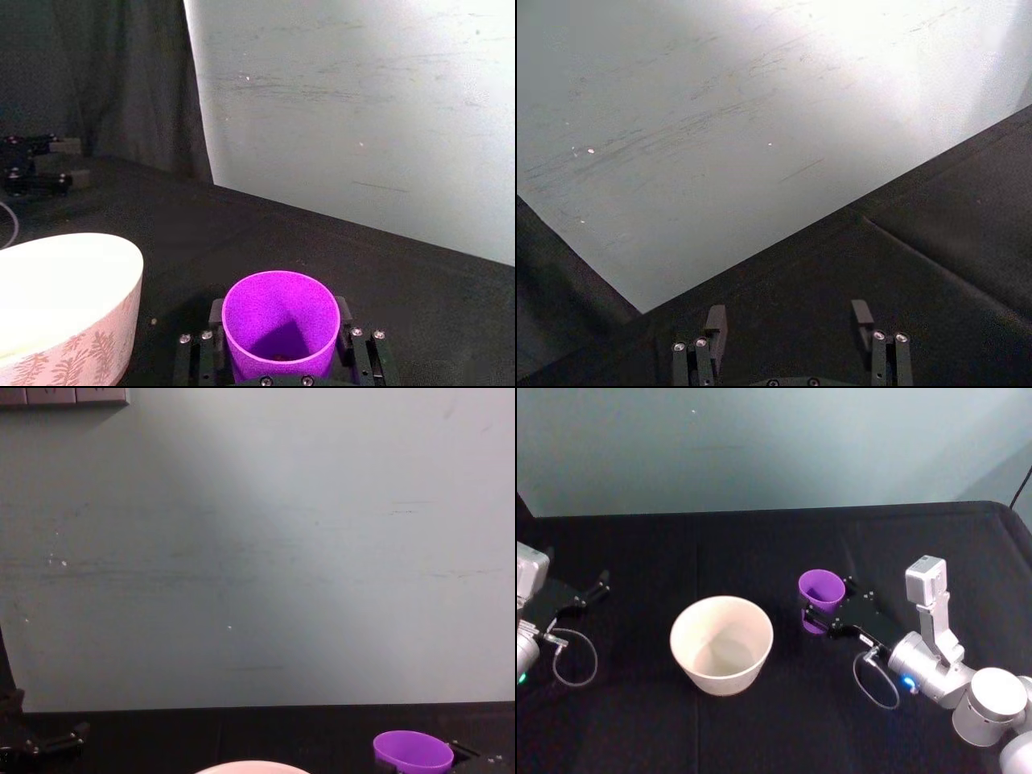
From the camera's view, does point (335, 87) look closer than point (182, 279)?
No

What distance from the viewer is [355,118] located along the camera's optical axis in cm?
67.8

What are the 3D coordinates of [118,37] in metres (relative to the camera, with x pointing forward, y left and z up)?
(0.793, 0.349, 0.395)

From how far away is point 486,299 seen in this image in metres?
0.282

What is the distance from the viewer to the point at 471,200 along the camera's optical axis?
587 millimetres

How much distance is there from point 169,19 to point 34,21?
0.300 meters

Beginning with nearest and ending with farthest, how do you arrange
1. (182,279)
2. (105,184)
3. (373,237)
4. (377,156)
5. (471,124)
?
1. (182,279)
2. (373,237)
3. (471,124)
4. (105,184)
5. (377,156)

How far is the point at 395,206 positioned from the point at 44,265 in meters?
0.637

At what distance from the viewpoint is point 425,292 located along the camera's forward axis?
0.970 ft

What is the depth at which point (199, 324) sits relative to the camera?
26.9cm

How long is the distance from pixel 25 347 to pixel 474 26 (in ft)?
2.316

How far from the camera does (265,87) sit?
0.800 metres

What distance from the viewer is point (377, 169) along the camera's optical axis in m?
0.681

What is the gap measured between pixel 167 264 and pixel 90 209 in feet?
0.767

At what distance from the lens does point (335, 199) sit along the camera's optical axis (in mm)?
770

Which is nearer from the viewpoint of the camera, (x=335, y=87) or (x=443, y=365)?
(x=443, y=365)

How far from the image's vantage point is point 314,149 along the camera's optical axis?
29.98 inches

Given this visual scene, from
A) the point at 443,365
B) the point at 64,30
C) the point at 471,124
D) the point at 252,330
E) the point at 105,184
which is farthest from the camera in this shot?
the point at 64,30

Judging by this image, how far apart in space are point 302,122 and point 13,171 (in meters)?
0.587

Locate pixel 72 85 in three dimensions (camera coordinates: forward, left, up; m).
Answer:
(0.760, 0.447, 0.262)

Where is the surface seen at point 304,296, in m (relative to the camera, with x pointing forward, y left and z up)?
(0.160, -0.024, -0.052)

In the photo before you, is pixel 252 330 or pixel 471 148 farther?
pixel 471 148

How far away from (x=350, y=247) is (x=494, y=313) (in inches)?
5.69
